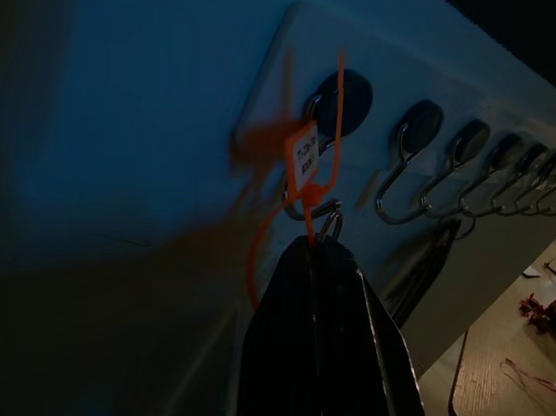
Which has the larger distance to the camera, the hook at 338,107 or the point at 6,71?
Of the hook at 338,107 and the point at 6,71, the more remote from the camera is the hook at 338,107.

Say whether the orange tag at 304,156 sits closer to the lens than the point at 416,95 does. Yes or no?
Yes.

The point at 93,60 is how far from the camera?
The point at 93,60 has a depth from the camera of 7.2 centimetres.

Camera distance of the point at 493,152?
Looking through the camera, the point at 493,152 is about 17.9 centimetres away.

